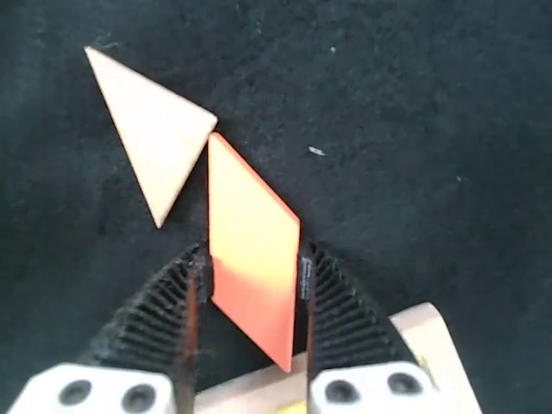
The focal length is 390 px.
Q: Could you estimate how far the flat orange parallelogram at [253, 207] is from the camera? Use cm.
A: It's about 11.4 centimetres away.
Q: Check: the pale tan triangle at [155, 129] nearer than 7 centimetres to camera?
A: No.
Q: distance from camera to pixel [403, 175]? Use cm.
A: Estimated at 11.5 centimetres.
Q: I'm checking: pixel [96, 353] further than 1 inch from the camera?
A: Yes.
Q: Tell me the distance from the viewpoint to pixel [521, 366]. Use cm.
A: I'd estimate 13.7 centimetres.
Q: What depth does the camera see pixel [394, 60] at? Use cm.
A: 10.6 centimetres or so.
